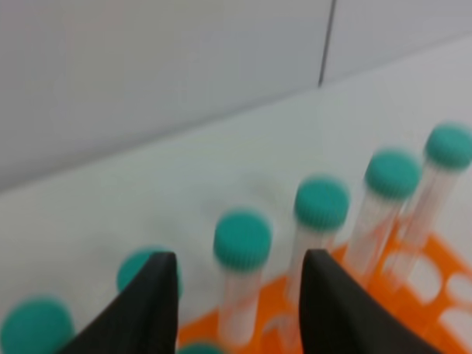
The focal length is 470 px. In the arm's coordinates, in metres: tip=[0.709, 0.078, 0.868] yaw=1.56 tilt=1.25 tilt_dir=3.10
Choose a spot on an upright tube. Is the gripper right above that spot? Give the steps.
Upright tube: at (243, 249)
Going straight down, the gripper lands: below the image
Gap right in the image ≈ 0.004 m
Gap up in the image ≈ 0.029 m
Image right, in the arm's axes = (cos(yaw), sin(yaw)) = (cos(1.56), sin(1.56)) = (0.011, 1.000)
Image up, in the arm's axes = (-sin(yaw), cos(yaw)) = (-1.000, 0.011)
Move = gap right × image right + gap up × image up = 0.004 × (0.011, 1.000) + 0.029 × (-1.000, 0.011) = (-0.029, 0.004) m
Target = tip + move = (0.709, 0.078) + (-0.029, 0.004) = (0.680, 0.082) m
Distance to move = √((-0.029)² + 0.004²) = 0.029 m
Lined up (within 0.02 m)? 0.029 ≥ 0.02, so no
